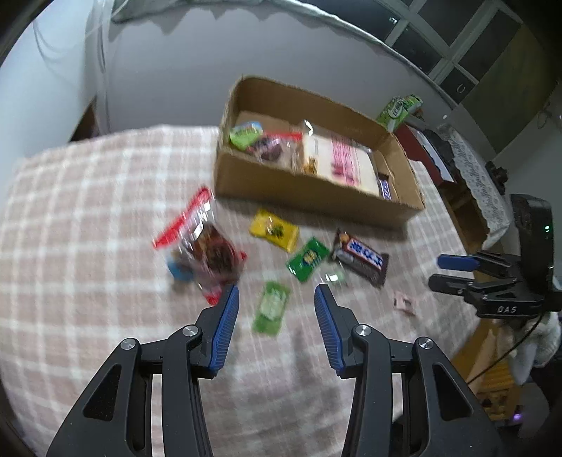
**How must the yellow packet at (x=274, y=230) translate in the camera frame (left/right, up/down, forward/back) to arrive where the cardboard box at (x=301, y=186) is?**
1.0 inches right, then 1.6 inches up, then 0.7 inches back

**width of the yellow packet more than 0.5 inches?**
yes

